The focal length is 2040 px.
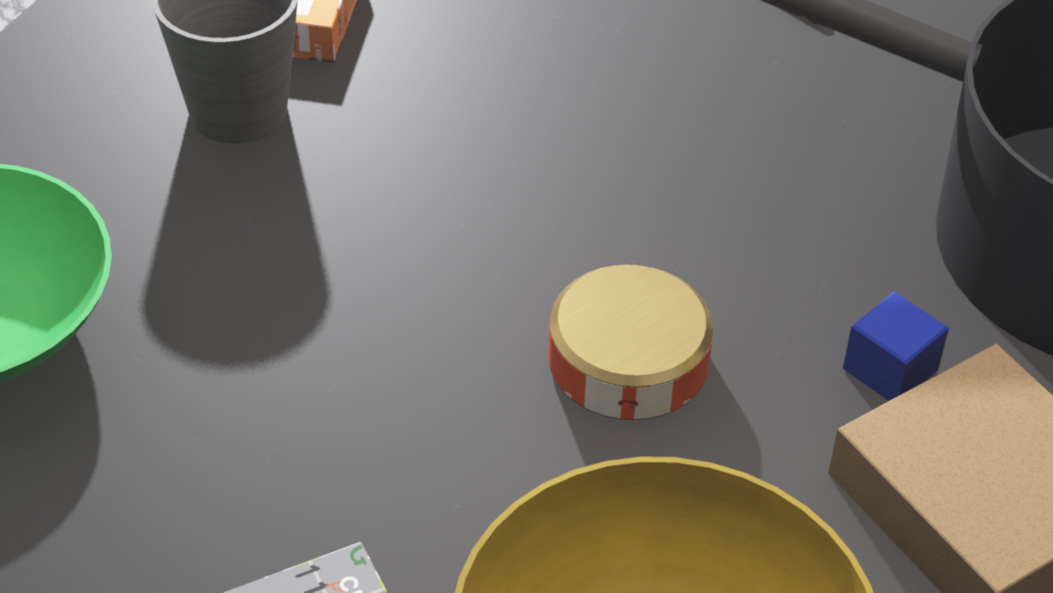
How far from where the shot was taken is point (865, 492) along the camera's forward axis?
3.309ft

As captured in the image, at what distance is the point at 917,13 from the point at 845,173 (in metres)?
0.16

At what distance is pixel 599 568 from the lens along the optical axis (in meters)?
0.96

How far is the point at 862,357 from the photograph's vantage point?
1063 mm

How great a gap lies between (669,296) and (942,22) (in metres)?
0.33

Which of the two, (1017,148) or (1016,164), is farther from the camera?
(1017,148)

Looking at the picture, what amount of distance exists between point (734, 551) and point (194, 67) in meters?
0.42

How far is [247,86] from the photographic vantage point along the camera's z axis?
115.3 cm

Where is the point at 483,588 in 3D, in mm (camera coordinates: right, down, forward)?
(-20, 132, 923)

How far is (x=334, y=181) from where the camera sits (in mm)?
1171

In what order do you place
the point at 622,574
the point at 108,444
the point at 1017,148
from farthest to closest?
the point at 1017,148 → the point at 108,444 → the point at 622,574

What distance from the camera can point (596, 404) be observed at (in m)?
1.05

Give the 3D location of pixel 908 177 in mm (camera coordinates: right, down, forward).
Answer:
(222, -69, 1183)

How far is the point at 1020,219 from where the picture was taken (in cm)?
104.7

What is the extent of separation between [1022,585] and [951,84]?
0.39 meters

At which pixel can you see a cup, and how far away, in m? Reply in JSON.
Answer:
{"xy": [231, 70], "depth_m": 1.139}

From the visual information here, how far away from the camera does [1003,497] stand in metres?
0.98

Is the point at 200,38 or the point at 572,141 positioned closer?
the point at 200,38
